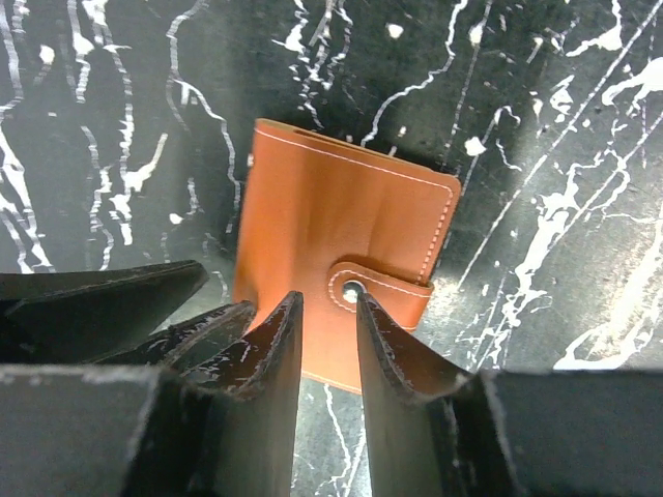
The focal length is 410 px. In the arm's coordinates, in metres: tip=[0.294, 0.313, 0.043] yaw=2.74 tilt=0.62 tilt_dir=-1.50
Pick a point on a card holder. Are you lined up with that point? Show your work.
Card holder: pixel (342, 217)
Spot straight below the gripper: (342, 289)
Error right in the picture ≈ 0.000 m
Error up in the picture ≈ 0.029 m
Picture right, in the arm's axes = (cos(yaw), sin(yaw)) = (cos(2.74), sin(2.74)) = (-0.920, 0.391)
Picture up, in the arm's axes = (-sin(yaw), cos(yaw)) = (-0.391, -0.920)
Move = error right * picture right + error up * picture up = 0.000 * (-0.920, 0.391) + 0.029 * (-0.391, -0.920) = (-0.011, -0.027) m
Target = tip + move = (0.294, 0.313) + (-0.011, -0.027) = (0.283, 0.286) m
Distance to move = sqrt((-0.011)^2 + (-0.027)^2) = 0.029 m
Lined up (within 0.02 m)? 0.029 >= 0.02, so no
